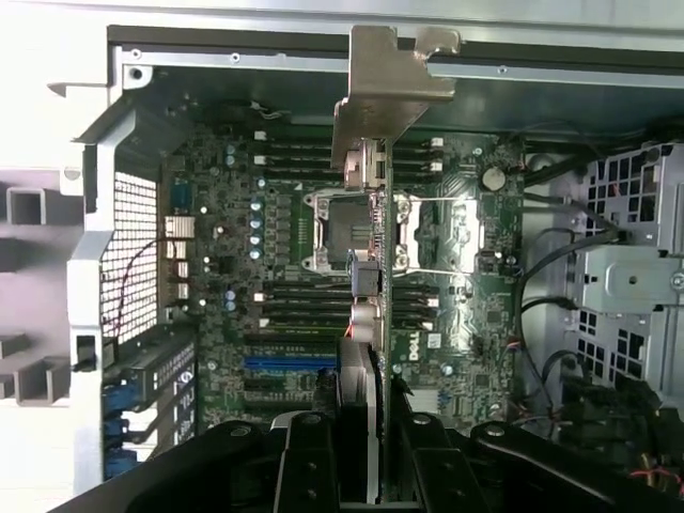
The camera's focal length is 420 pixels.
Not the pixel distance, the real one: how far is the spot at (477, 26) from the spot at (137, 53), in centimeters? I'd say 29.4 centimeters.
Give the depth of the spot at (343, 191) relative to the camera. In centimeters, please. 36.3 centimeters from the camera.
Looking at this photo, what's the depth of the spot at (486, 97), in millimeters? That's 258 millimeters.
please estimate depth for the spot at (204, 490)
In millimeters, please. It's about 87 millimeters away.
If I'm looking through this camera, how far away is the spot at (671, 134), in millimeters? Close to 302 millimeters.
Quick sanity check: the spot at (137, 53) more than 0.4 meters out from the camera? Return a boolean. False
